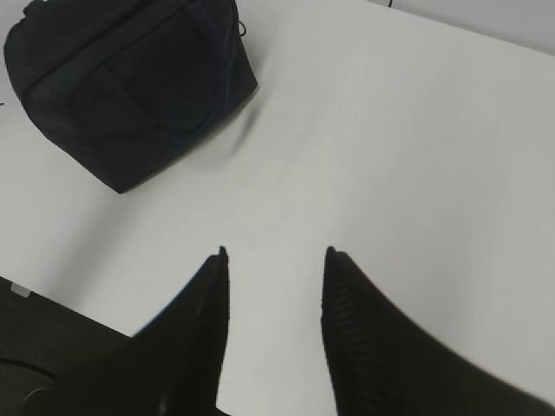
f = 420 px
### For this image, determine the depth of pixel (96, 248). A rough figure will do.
49 cm

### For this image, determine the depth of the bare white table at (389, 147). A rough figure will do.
55 cm

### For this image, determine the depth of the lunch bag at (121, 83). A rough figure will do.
40 cm

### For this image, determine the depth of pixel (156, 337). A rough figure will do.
8 cm

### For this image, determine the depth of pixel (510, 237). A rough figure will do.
50 cm

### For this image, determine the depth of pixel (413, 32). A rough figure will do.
63 cm

